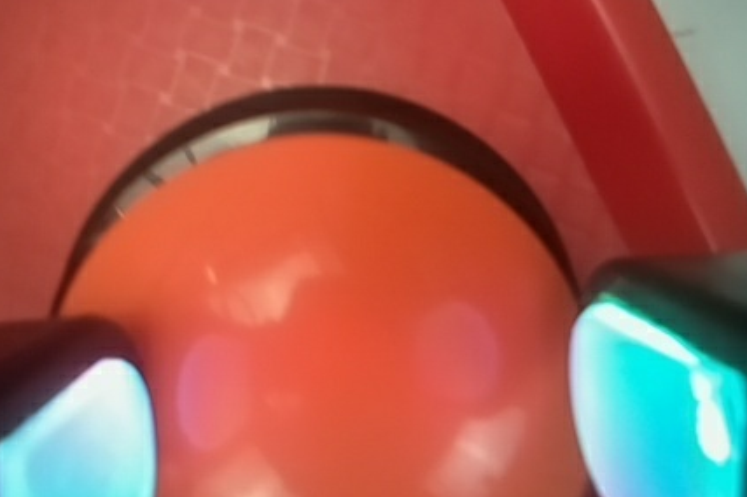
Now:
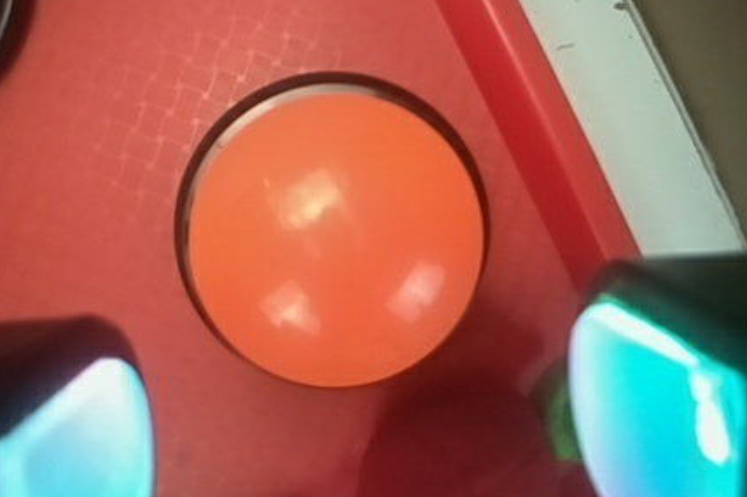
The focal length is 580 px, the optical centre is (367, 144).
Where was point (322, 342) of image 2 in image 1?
out of view
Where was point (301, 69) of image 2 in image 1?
[265, 83]
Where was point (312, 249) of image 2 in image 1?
[277, 454]
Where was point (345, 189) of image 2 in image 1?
[338, 337]
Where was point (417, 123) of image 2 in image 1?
[475, 197]
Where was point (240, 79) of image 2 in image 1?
[165, 103]
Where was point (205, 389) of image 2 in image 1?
out of view
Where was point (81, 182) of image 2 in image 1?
out of view
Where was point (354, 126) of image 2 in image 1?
[352, 209]
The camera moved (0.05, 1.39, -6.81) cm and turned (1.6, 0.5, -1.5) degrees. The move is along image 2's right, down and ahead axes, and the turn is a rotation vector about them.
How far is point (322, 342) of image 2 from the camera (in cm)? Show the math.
Match in image 1: out of view, so can't triangulate
Depth ≈ 13.4 cm
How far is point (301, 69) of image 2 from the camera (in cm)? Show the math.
Match in image 1: (265, 83)
Lens distortion: small
Without the rotation = (265, 83) rotated by (-1.6, -0.5, 1.5) degrees = (261, 97)
Disparity in x = 261 − 301 = -40 px
Pixels from centre = 261 − 367 = -106 px
Depth = (focal length × move right − pixels from centre × move ahead) ÷ disparity = (580 × 0.05 − (-106) × (-6.81)) ÷ (-40) = (29 − 721.86) ÷ (-40) = -692.86 ÷ (-40) = 17.3 cm
